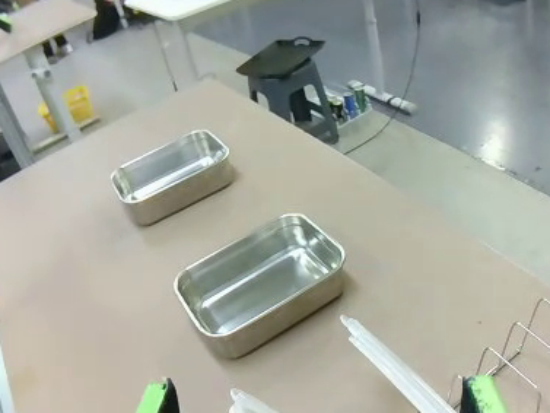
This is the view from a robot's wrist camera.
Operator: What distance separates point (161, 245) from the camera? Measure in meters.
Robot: ~0.76 metres
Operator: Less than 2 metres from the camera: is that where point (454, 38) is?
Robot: no
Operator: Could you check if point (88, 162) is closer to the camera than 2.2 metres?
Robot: yes
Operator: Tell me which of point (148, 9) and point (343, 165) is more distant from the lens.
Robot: point (148, 9)
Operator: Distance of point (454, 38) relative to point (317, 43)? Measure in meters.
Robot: ~1.35 metres
